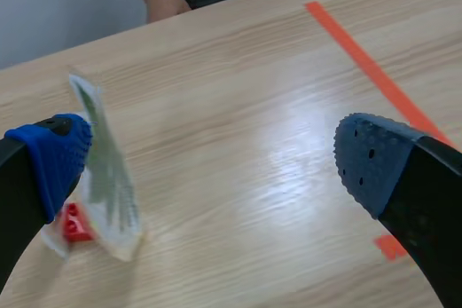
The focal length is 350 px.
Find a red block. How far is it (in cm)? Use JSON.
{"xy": [77, 231], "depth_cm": 32.5}
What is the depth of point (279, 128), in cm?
37.0
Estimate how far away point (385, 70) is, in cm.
39.3
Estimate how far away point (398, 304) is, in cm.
26.3
